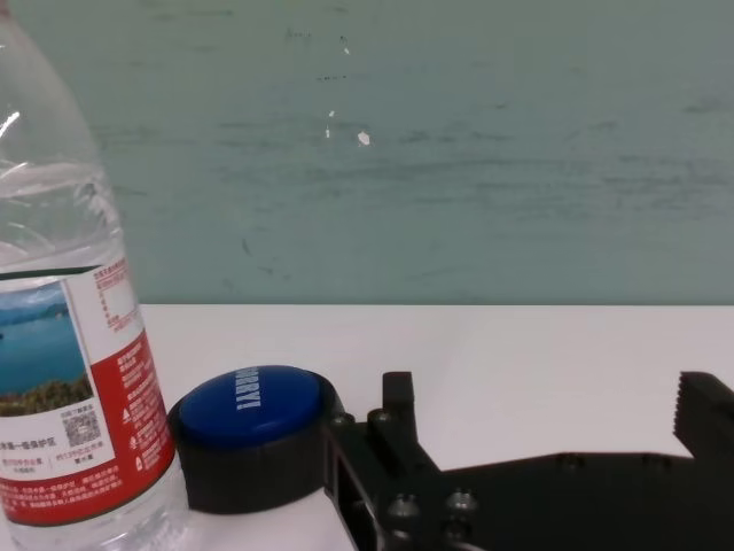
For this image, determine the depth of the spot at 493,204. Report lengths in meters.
about 0.477 meters
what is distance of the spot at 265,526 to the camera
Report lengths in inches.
about 11.3 inches
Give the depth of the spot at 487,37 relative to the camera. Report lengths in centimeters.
about 44.3 centimeters
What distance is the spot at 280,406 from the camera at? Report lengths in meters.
about 0.306 meters
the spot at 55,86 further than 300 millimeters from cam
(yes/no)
yes
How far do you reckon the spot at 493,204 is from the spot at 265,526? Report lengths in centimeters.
about 27.5 centimeters
